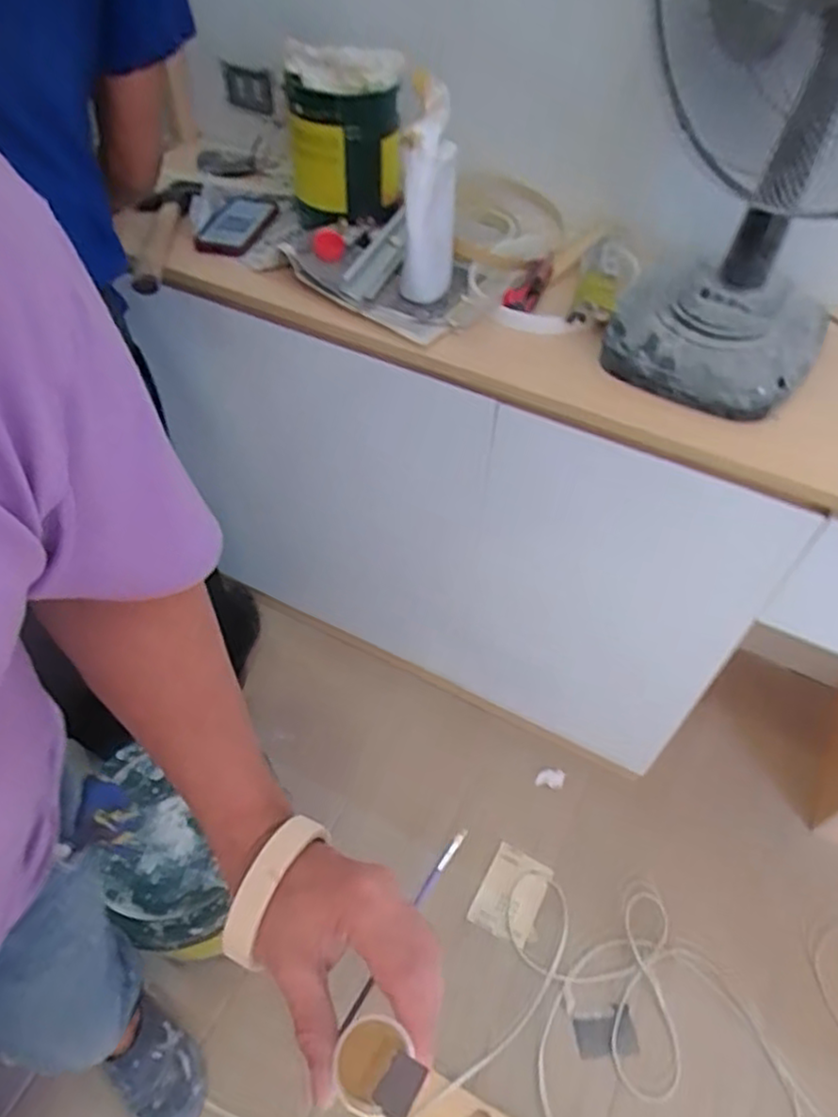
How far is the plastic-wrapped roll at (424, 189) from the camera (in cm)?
84.1
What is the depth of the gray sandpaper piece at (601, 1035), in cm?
113.4
